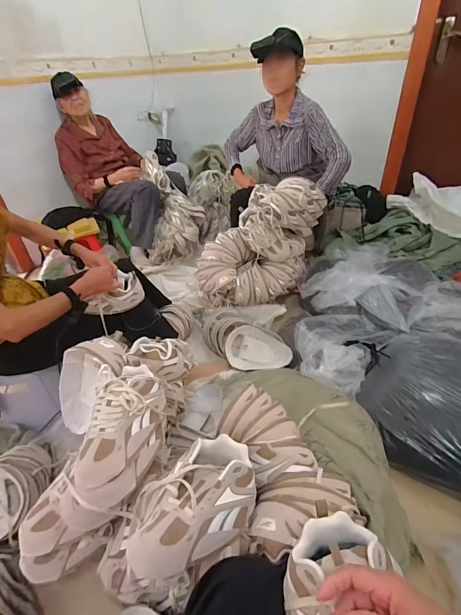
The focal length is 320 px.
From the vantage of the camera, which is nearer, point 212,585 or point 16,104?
point 212,585

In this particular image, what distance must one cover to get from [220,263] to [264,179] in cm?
55.6

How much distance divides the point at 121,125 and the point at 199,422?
6.730ft

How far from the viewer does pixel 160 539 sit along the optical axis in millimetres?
461

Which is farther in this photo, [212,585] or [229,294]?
[229,294]

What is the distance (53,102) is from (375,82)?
5.232 ft

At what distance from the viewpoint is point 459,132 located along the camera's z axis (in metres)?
1.726

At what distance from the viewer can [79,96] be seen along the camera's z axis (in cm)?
161.6

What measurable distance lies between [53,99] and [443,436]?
2147mm

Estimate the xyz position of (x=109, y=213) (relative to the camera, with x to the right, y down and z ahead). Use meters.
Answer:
(-0.688, -0.530, 1.832)

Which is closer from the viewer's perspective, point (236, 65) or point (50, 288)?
point (50, 288)

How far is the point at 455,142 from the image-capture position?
5.779ft

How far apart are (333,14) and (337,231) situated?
960 millimetres

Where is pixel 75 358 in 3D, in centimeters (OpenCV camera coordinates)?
(-37.4, 12.2, 78.0)

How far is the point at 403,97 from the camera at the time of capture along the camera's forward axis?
149.8 centimetres

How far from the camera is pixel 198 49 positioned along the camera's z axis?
1.899 meters

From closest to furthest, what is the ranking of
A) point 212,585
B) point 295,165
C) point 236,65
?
point 212,585, point 295,165, point 236,65

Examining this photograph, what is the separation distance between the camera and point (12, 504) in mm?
798

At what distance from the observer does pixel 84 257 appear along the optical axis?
0.996 meters

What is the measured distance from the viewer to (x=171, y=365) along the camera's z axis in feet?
2.466

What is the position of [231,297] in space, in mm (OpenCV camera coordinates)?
(5, -39, 1283)

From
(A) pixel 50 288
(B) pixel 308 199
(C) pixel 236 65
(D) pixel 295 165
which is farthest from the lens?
(C) pixel 236 65

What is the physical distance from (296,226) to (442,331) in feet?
2.038
